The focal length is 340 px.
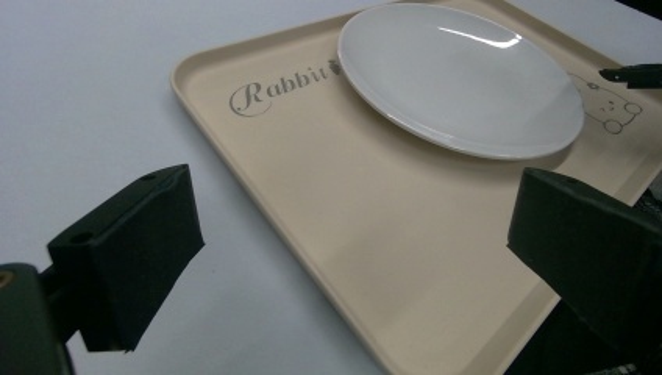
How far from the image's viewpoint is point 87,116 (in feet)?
0.69

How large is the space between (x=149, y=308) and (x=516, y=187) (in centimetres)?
22.9

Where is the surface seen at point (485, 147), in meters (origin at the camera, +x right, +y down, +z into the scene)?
(0.109, -0.027, 0.234)

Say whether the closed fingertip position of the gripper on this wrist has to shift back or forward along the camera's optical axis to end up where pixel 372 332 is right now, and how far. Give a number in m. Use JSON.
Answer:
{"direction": "forward", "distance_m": 0.043}

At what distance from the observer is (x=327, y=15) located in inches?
13.25

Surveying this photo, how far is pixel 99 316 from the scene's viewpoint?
64mm

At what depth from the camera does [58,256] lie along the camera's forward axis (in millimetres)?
59

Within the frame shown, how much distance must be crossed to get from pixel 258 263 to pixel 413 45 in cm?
24.7

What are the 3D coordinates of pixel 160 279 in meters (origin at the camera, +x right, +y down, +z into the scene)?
(-0.039, 0.021, 0.078)

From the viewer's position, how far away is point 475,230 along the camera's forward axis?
0.662 ft

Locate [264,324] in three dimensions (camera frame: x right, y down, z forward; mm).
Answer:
(-29, 62, 152)

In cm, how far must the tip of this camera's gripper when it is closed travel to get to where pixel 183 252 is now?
5.6

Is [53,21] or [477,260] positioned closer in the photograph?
[477,260]

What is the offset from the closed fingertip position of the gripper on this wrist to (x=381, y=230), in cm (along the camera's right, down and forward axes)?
(1.9, 1.8, 7.9)

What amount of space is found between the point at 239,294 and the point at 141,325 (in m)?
0.09

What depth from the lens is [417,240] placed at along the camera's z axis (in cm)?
19.1

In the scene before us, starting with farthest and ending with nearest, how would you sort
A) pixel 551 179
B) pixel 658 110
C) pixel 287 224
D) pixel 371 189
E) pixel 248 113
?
pixel 658 110 > pixel 248 113 > pixel 371 189 > pixel 287 224 > pixel 551 179

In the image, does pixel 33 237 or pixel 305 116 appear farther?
pixel 305 116

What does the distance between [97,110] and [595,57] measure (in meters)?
0.44

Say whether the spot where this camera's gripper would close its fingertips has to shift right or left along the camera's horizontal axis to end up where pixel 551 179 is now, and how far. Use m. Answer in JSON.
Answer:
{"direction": "right", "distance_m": 0.045}

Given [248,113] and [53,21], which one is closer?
[248,113]

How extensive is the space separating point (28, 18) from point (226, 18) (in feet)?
0.48

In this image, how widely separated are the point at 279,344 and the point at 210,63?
20.1cm

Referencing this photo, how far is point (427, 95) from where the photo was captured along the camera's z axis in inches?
10.66

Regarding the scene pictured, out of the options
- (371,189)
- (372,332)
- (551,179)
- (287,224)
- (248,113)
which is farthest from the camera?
(248,113)

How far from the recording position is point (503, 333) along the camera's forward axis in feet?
0.54

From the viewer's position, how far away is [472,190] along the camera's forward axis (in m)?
0.22
